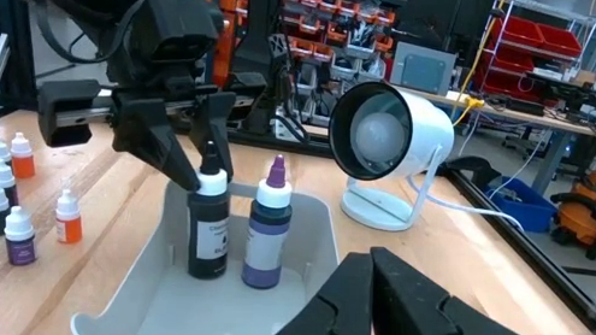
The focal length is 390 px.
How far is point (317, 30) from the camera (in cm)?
209.9
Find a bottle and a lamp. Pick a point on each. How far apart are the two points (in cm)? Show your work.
Bottle: pixel (270, 211), depth ≈ 31.2 cm
Lamp: pixel (390, 130), depth ≈ 45.2 cm
Offset in the image plane ≈ 14.6 cm
Depth offset = 45.2 − 31.2 = 14.0 cm
Straight-line distance = √(offset in the image plane² + depth offset²) = √(14.6² + 14.0²) = 20.2 cm
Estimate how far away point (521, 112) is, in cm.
249.6
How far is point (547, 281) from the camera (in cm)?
46.8
